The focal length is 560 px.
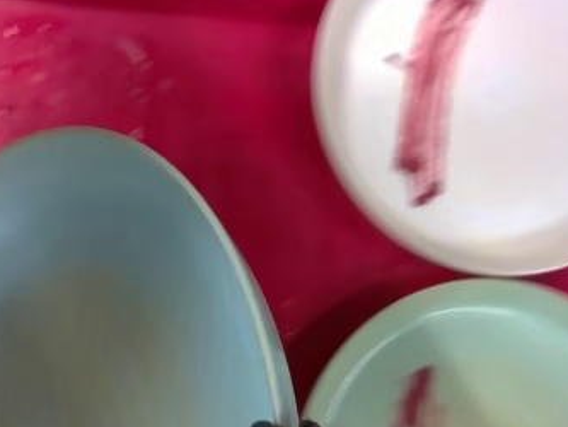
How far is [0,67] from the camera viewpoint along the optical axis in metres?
0.284

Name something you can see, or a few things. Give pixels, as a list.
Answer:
- tilted blue plate (34, 349)

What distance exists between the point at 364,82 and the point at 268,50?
56 millimetres

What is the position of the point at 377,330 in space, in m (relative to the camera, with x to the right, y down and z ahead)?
(0.044, 0.055, 0.257)

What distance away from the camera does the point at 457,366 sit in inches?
10.36

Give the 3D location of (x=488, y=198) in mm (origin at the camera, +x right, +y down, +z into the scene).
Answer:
(104, -7, 282)

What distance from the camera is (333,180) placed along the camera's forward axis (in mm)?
285

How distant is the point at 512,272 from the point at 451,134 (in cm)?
7.6

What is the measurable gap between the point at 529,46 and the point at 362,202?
123 millimetres

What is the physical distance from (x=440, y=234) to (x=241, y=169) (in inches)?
4.13

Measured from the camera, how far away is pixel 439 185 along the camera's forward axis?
281mm

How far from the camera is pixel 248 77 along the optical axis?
293 millimetres

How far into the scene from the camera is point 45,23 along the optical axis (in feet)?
0.957

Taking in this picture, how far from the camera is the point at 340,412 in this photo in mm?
246

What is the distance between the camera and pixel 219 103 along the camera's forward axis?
0.948 ft
